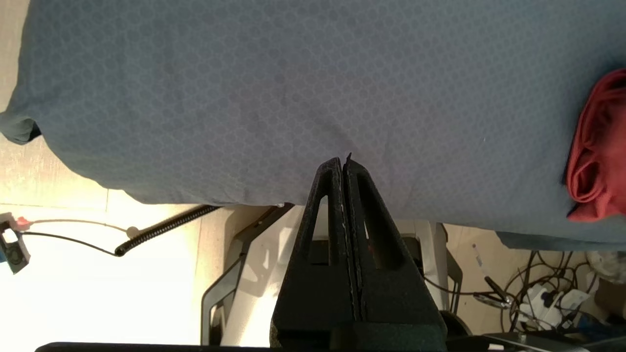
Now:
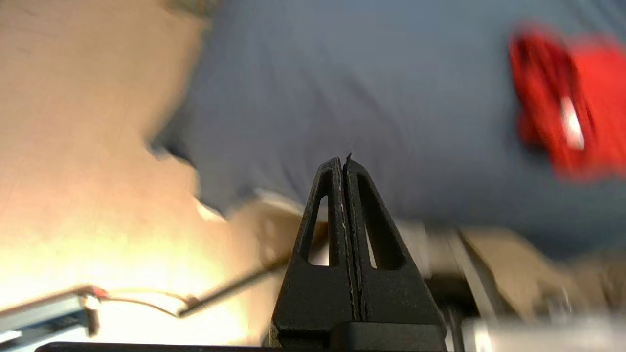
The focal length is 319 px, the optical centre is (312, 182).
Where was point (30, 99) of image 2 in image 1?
out of view
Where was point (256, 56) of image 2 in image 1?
[156, 82]
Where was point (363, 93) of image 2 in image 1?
[336, 140]
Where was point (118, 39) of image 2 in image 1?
out of view
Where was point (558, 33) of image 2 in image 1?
out of view
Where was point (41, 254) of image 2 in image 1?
out of view
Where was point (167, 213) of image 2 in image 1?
hidden
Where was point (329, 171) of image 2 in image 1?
on the gripper
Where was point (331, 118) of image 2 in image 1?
[284, 173]
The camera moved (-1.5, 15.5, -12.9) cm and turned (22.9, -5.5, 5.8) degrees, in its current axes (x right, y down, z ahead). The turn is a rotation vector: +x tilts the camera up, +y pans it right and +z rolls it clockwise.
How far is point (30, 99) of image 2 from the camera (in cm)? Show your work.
Same point in image 1: out of view, so can't triangulate
Depth: about 71.7 cm
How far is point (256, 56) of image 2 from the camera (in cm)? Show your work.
Same point in image 1: (156, 82)
Lens distortion: small
With the camera's turn undone = (156, 82) rotated by (-22.9, 5.5, -5.8) degrees = (195, 227)
Parallax in y = 227 - 56 = 171 px
Pixels from centre = 227 - 182 = 45 px
Depth = (focal length * move down - pixels from centre * move ahead) / parallax = (319 * 15.5 - 45 * (-12.9)) / 171 = (4944.5 - (-580.5)) / 171 = 5525 / 171 = 32.3 cm
